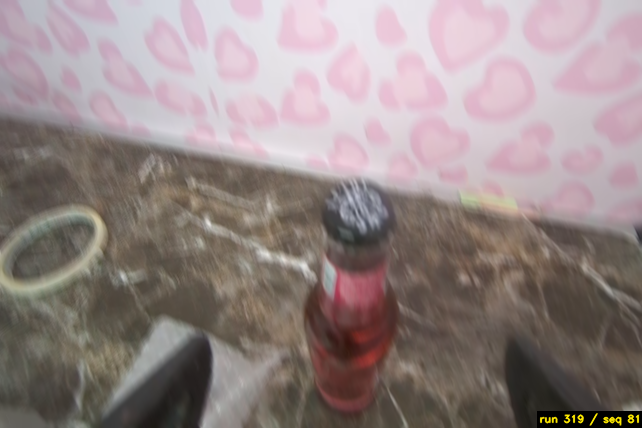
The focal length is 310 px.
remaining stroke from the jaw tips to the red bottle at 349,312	37 mm
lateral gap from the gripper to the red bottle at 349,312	Left: 3 mm
